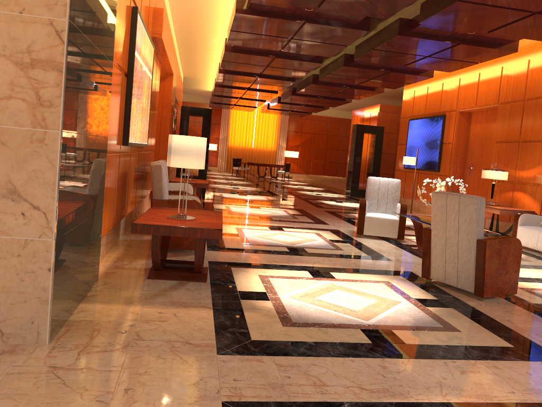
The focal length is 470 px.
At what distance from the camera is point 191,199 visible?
521cm

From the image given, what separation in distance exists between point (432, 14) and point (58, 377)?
20.6 feet

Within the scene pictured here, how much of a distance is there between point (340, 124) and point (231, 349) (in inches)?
1015

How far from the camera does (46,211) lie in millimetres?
2575

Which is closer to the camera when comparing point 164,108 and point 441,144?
point 164,108

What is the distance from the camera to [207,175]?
69.9 feet

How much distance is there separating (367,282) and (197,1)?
24.0 feet

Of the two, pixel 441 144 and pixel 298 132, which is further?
pixel 298 132

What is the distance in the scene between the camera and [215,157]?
26832 millimetres

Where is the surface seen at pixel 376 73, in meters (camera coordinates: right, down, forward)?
(2.44, -2.58, 10.90)

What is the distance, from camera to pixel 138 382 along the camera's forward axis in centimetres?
231

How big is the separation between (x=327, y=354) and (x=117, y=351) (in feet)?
4.04

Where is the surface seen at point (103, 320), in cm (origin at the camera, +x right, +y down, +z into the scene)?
(-109, 88, 306)

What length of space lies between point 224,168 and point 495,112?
18.0 meters

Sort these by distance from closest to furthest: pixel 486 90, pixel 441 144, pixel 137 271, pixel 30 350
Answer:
1. pixel 30 350
2. pixel 137 271
3. pixel 486 90
4. pixel 441 144

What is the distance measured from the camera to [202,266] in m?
4.33

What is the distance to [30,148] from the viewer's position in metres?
2.54

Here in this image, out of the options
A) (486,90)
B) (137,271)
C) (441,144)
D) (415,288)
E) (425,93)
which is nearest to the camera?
(137,271)

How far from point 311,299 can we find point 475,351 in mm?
1310

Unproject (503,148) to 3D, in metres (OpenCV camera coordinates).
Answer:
(4.73, -0.74, 9.55)

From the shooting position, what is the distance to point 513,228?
7.95 m

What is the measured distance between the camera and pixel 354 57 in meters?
9.68
